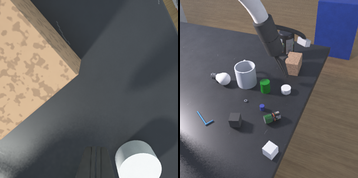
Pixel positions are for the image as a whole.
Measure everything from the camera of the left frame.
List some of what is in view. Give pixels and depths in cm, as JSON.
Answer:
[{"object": "box", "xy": [0, 62], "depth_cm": 7.6}, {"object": "cap", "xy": [137, 161], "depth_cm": 13.7}]

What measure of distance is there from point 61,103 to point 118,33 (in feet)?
0.228

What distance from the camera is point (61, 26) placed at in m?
0.125

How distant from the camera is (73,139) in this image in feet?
0.494

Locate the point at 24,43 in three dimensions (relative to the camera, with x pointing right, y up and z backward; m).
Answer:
(-0.027, 0.019, -0.075)

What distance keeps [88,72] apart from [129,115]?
5.1 centimetres

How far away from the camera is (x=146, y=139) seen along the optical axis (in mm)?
153

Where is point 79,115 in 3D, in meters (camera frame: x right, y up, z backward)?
(-0.008, -0.022, -0.145)

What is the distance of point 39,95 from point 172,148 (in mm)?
134

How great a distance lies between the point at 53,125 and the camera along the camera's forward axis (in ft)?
0.480

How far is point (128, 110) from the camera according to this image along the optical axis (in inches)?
5.68

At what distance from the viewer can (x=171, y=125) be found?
14.9 centimetres

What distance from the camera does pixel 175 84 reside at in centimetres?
13.9

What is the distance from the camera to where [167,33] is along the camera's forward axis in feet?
0.419
